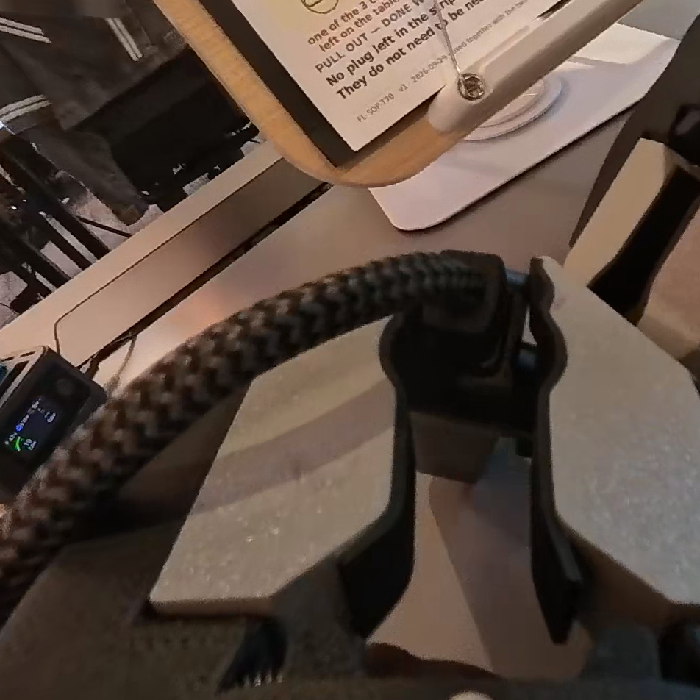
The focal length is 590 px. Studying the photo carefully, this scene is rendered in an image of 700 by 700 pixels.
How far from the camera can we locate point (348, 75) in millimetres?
251

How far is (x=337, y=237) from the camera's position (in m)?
0.410

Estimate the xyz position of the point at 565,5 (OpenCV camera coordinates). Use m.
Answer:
(0.102, -0.161, 0.253)

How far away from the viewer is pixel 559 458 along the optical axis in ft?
0.252

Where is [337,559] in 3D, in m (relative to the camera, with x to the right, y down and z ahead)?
(0.000, 0.024, 0.071)

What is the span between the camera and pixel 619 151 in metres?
0.166

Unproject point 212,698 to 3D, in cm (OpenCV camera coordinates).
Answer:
(-1.1, 3.2, 6.1)

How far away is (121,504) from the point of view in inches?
3.26

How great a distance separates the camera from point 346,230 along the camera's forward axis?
408 mm

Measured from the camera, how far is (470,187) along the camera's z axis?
1.178 feet

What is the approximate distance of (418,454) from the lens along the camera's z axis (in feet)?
0.509

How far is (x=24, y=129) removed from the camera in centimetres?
166.0
